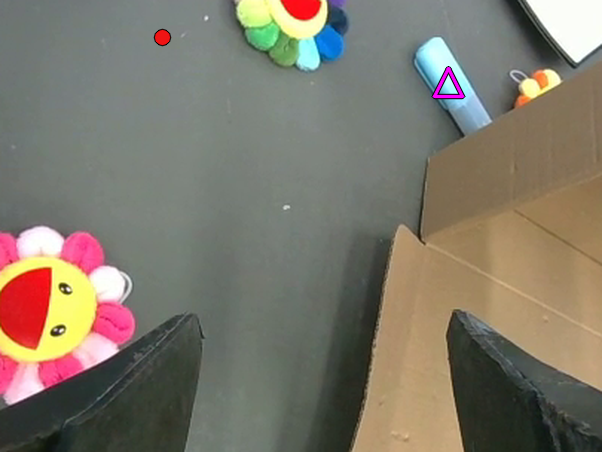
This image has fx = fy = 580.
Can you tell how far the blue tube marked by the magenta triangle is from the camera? 37.5 cm
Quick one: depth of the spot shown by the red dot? 29.1 cm
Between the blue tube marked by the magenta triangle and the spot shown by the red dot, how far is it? 18.3 cm
